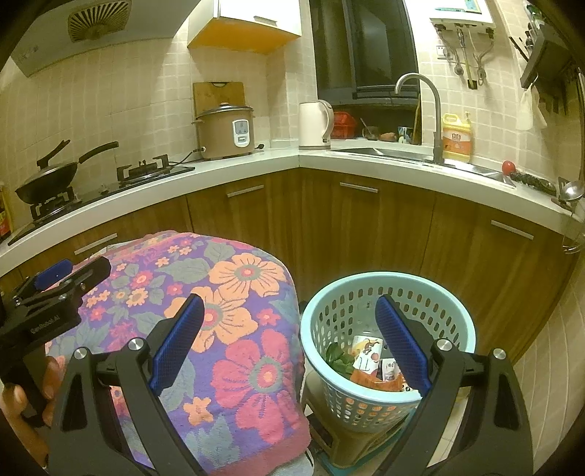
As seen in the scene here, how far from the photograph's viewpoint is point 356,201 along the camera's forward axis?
28.32 inches

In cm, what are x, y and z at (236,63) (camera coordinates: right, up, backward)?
(-33.0, 104.8, -102.8)

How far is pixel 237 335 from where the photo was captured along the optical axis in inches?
8.61

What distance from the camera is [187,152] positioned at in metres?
1.049

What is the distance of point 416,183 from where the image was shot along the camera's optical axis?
0.534m

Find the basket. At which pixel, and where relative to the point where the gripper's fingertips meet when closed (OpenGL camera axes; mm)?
[453,319], offset (268, -97, -155)

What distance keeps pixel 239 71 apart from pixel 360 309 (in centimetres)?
138.5

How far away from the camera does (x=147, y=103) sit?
0.803m

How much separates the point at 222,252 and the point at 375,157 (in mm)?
563

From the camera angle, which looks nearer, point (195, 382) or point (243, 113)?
point (195, 382)

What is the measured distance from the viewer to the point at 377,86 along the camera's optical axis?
40.02 inches

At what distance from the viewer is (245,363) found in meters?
0.187

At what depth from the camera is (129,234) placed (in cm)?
49.9

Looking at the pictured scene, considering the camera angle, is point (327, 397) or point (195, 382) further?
point (327, 397)

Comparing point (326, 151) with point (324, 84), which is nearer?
point (326, 151)

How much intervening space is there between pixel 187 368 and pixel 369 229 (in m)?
0.672

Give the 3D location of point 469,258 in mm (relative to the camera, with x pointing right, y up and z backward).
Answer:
(498, -57, -483)

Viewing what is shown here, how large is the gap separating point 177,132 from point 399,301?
120.1 centimetres
